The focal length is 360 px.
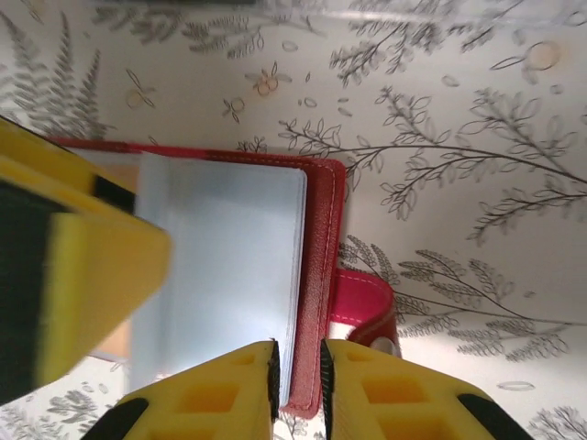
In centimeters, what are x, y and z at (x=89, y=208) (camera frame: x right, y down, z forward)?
(-4.4, -0.2, 7.5)

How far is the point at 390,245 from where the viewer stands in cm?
13.3

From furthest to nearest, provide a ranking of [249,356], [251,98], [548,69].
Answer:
[251,98] → [548,69] → [249,356]

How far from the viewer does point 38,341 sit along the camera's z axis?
65 mm

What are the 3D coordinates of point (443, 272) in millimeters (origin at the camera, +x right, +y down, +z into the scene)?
(53, 19, 129)

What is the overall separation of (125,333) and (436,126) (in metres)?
0.157

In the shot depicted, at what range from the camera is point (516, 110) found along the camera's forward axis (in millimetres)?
118

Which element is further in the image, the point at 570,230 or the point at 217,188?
the point at 217,188

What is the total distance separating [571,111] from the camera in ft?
0.372

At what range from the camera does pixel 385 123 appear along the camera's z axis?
0.130 meters

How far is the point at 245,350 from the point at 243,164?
7.8cm

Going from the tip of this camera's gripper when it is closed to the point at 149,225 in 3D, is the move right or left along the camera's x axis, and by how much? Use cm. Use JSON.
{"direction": "left", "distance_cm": 3.9}

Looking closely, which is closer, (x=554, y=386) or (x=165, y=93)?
(x=554, y=386)

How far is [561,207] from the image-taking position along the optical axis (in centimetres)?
11.6

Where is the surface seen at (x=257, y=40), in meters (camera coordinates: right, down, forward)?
(-0.016, -0.071, 0.142)

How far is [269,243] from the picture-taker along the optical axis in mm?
138

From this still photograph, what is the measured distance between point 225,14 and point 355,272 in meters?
0.117

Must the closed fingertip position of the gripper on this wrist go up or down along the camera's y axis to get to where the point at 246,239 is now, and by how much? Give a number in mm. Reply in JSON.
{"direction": "up", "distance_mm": 28}

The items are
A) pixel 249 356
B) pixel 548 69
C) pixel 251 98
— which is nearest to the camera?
pixel 249 356

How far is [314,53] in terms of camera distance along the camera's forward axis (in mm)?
136

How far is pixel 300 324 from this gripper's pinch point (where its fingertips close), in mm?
49

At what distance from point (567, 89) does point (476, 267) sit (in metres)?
0.064

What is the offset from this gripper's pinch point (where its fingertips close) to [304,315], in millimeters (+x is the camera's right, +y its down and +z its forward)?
(2, 2, 48)

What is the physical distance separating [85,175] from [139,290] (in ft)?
0.155

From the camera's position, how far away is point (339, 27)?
132mm

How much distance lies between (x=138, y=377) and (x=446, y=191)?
0.487ft
